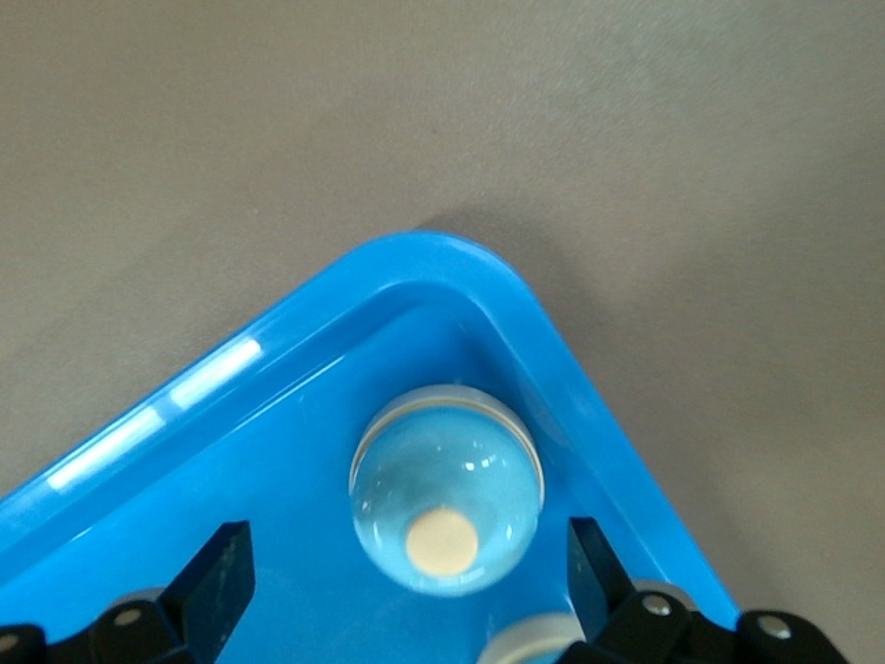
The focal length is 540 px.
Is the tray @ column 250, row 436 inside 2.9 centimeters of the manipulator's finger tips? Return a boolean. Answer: False
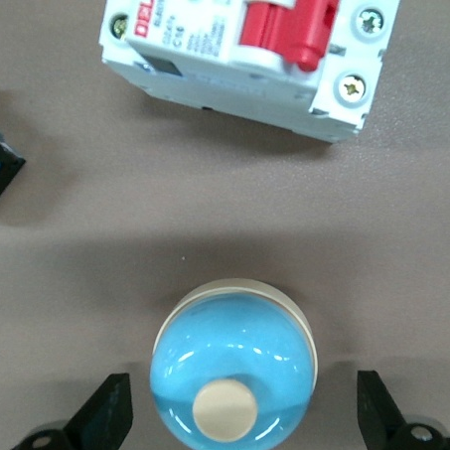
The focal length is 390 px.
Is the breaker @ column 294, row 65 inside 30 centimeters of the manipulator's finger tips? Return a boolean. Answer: True
